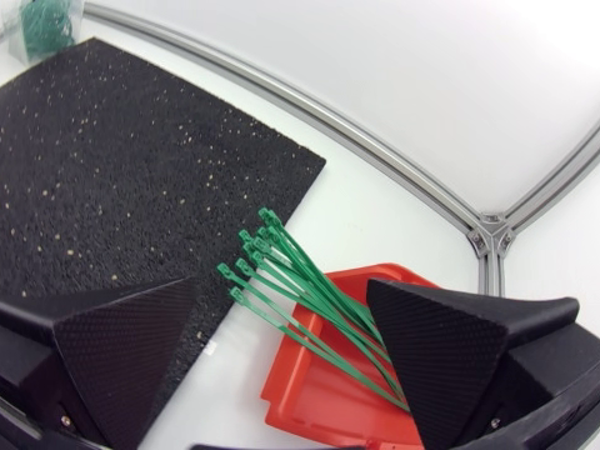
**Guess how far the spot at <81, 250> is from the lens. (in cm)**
Around 22.5 cm

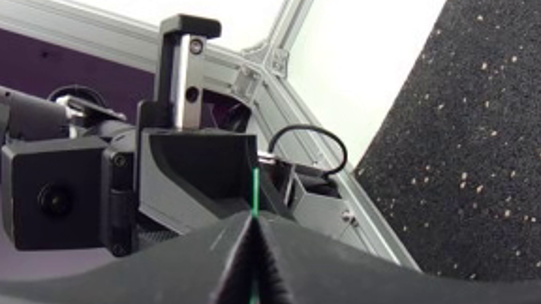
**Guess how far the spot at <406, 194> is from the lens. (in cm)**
Around 43.4 cm

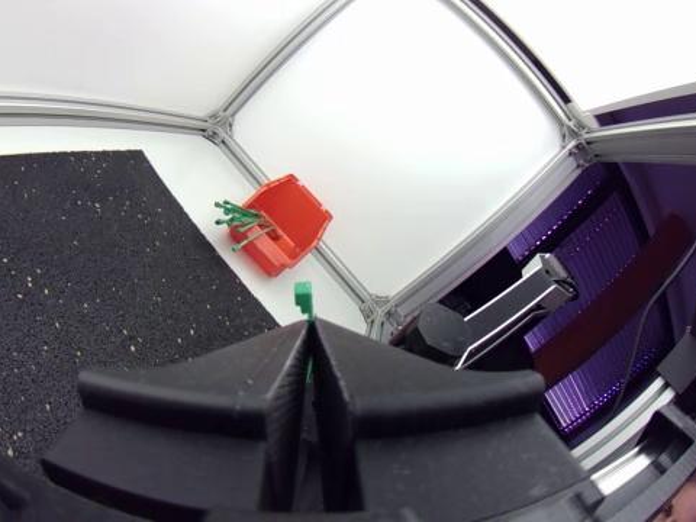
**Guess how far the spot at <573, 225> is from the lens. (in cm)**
Around 227.4 cm

